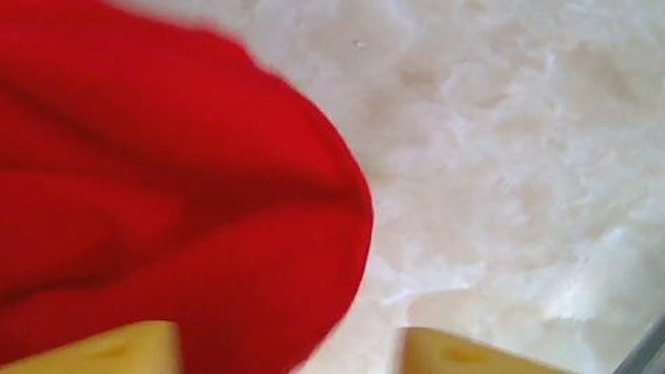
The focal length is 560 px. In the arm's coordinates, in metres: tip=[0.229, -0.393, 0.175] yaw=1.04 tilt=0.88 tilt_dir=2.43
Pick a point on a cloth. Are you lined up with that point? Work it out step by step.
Cloth: at (71, 167)
Going straight down, the gripper lands at: (216, 370)
Gap right in the image ≈ -0.063 m
Gap up in the image ≈ 0.076 m
Image right, in the arm's axes = (cos(yaw), sin(yaw)) = (cos(1.04), sin(1.04)) = (0.506, 0.862)
Image up, in the arm's axes = (-sin(yaw), cos(yaw)) = (-0.862, 0.506)
Move = gap right × image right + gap up × image up = -0.063 × (0.506, 0.862) + 0.076 × (-0.862, 0.506) = (-0.097, -0.016) m
Target = tip + move = (0.229, -0.393) + (-0.097, -0.016) = (0.132, -0.409) m
Distance to move = √((-0.097)² + (-0.016)²) = 0.098 m
Lined up (within 0.02 m)? 0.098 ≥ 0.02, so no
